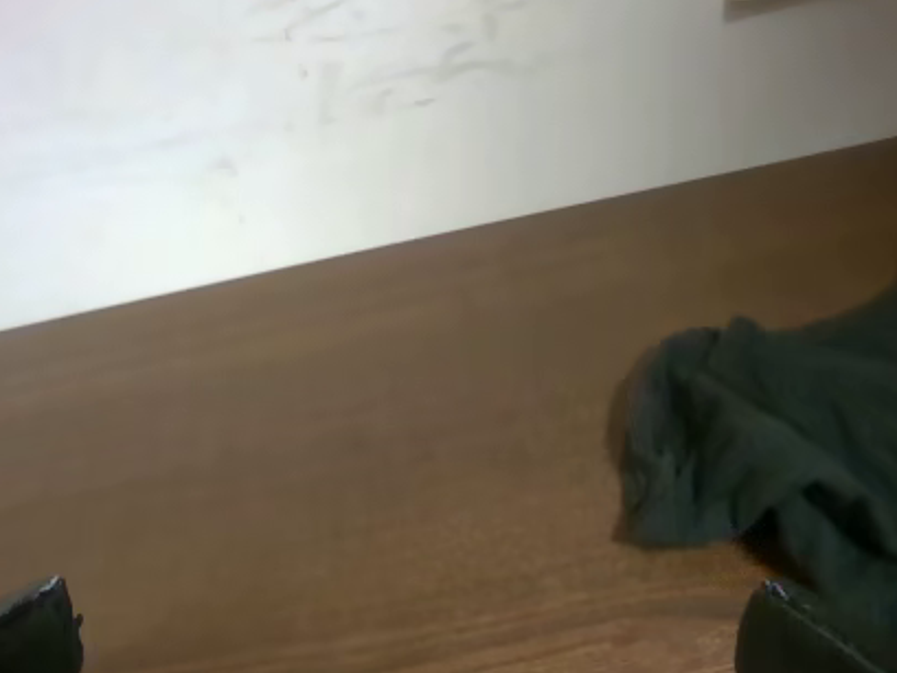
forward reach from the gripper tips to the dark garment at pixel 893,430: 215 millimetres
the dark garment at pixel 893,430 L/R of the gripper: Right
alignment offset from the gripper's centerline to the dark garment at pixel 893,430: Right: 226 millimetres; down: 101 millimetres
